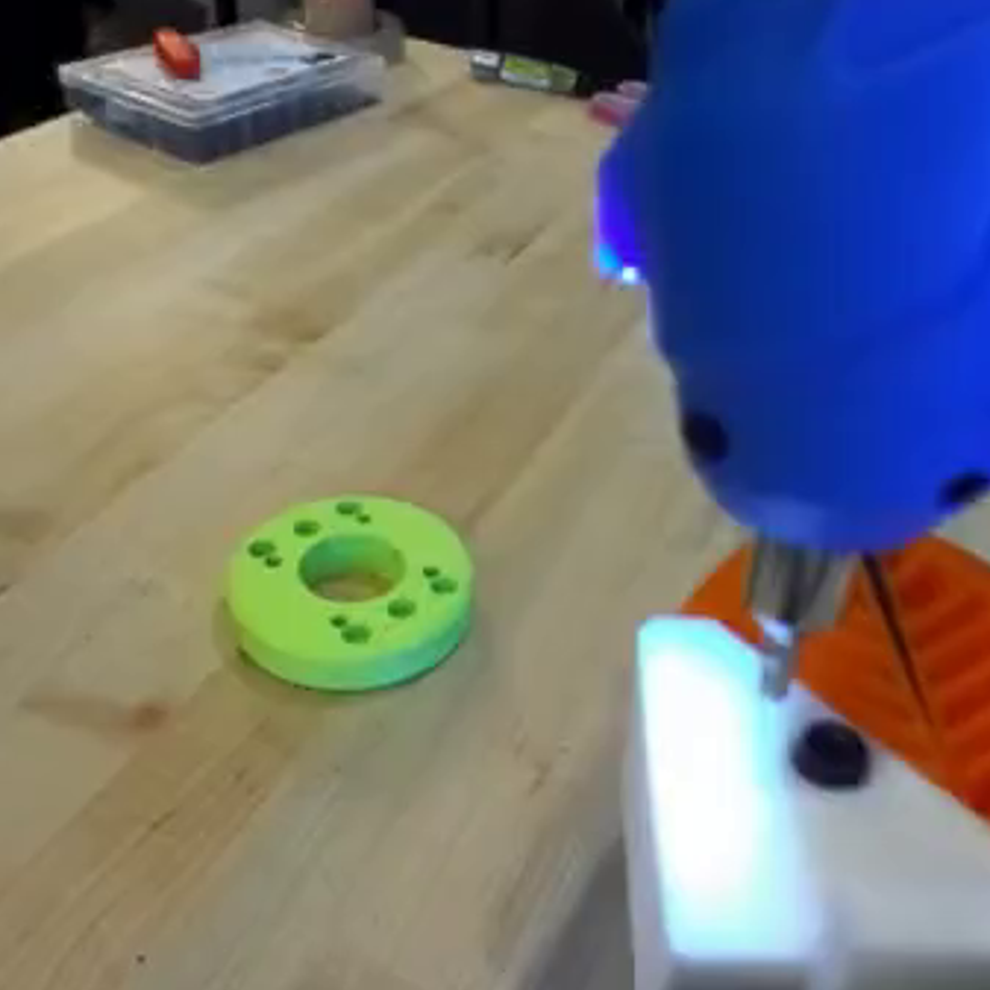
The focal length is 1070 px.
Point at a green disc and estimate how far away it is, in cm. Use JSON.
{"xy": [348, 574], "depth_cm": 40.6}
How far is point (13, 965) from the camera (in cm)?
28.2
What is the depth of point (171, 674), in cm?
36.5
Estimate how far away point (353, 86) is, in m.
0.809
